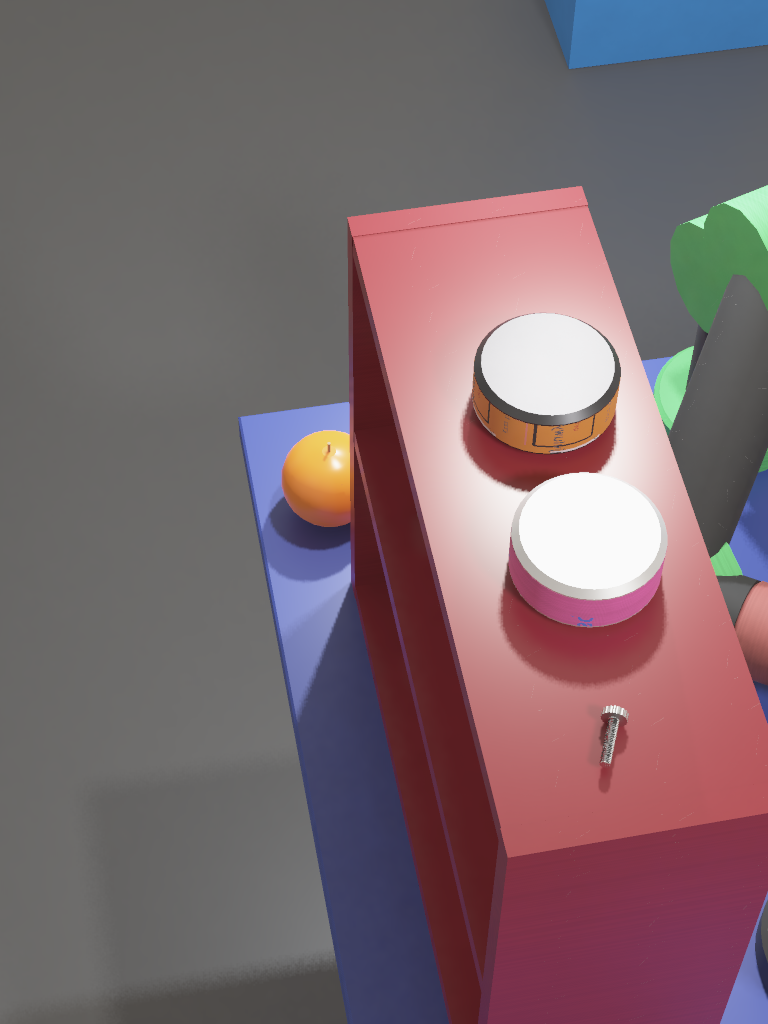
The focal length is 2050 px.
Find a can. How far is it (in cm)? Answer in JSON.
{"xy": [587, 549], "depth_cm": 110.1}
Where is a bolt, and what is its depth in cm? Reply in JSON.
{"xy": [612, 722], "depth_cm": 106.7}
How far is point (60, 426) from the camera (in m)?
2.553
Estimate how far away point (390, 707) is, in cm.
153.6
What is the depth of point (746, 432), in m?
1.492
